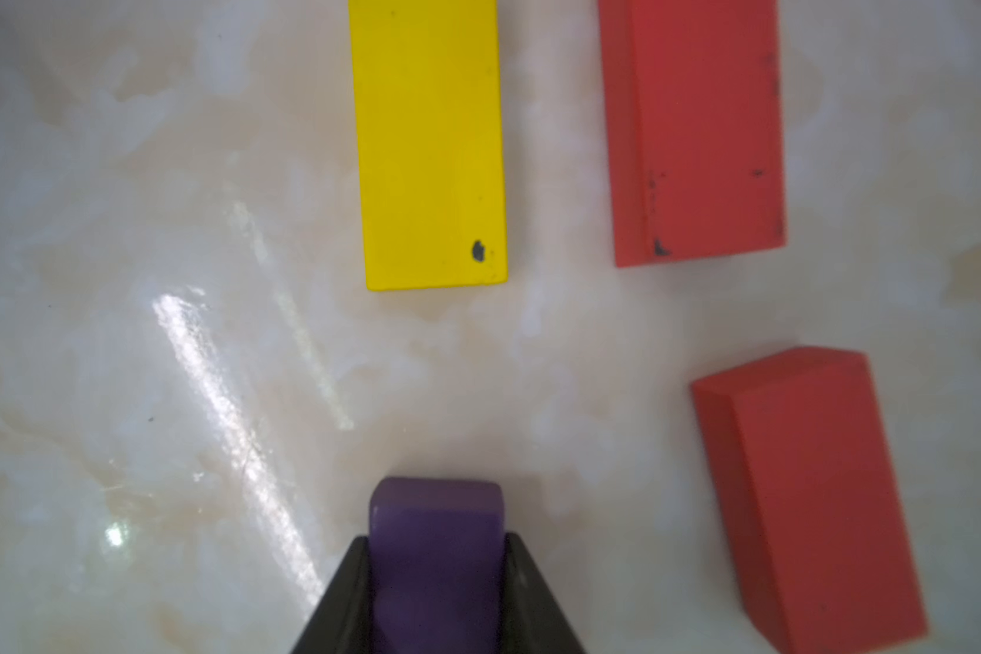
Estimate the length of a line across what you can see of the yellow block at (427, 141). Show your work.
Actual size: about 2.9 cm
Edges: (358, 145), (501, 137)
Apparent size = sqrt((501 - 358)^2 + (145 - 137)^2) = 143 px
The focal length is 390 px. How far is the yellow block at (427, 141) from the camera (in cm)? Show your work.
Distance from the camera = focal length * actual size / apparent size = 390 * 2.9 / 143 = 7.9 cm
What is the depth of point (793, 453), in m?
0.085
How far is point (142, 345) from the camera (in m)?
0.099
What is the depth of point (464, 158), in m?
0.082
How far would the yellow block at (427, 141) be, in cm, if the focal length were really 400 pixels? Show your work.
Distance from the camera = focal length * actual size / apparent size = 400 * 2.9 / 143 = 8.1 cm
